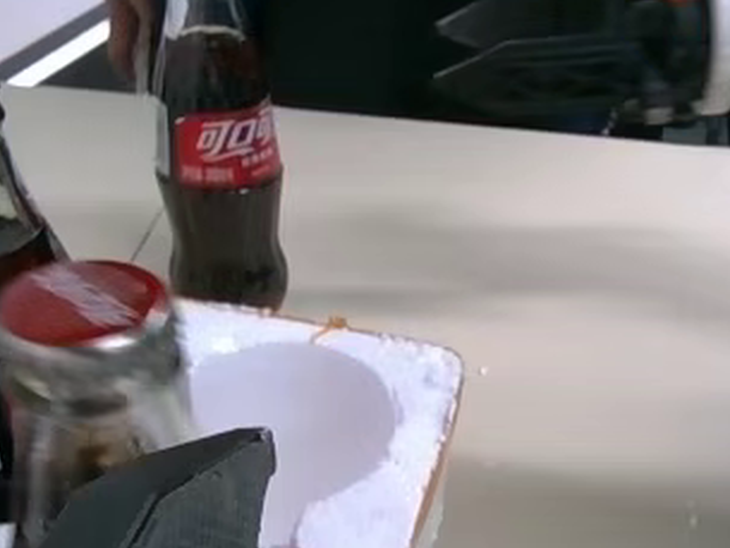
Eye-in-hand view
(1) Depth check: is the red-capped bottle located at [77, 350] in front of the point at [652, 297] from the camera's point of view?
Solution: yes
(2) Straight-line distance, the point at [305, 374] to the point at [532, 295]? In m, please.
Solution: 0.246m
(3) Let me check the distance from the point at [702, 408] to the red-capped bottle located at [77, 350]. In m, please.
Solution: 0.340m
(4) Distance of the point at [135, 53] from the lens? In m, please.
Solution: 0.932m
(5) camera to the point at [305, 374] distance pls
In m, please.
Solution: 0.288m
